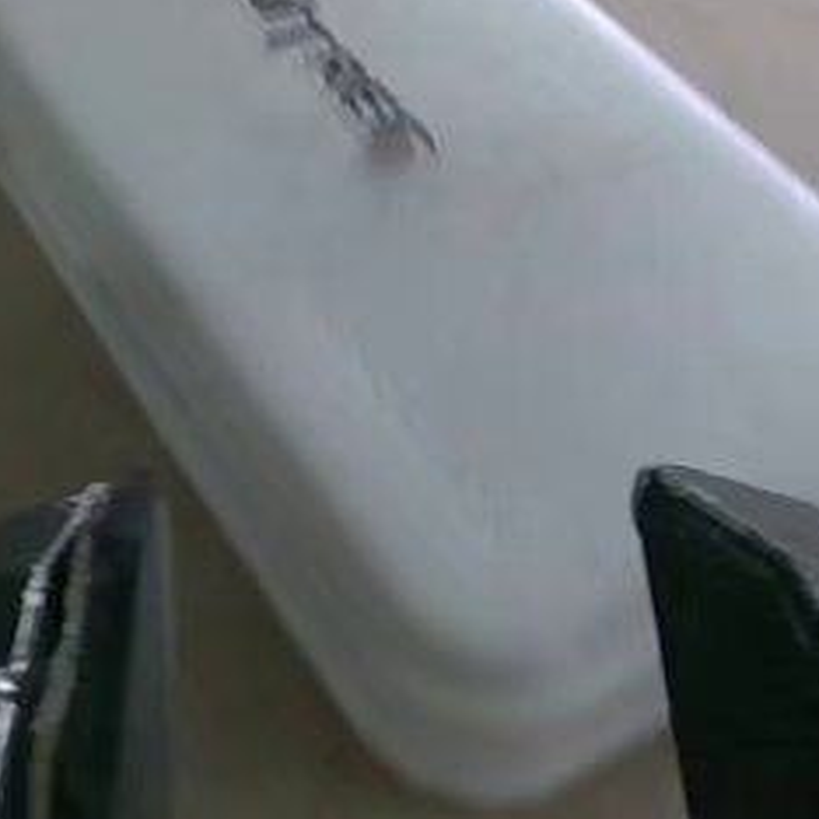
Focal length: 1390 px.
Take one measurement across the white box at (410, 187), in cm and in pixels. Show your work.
Physical size ≈ 8.4 cm
Edge pixels: (123, 379), (633, 40)
Apparent size = √((633 - 123)² + (379 - 40)²) = 612 px
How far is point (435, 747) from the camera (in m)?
0.139
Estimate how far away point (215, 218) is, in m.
0.172
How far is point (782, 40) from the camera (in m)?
0.228
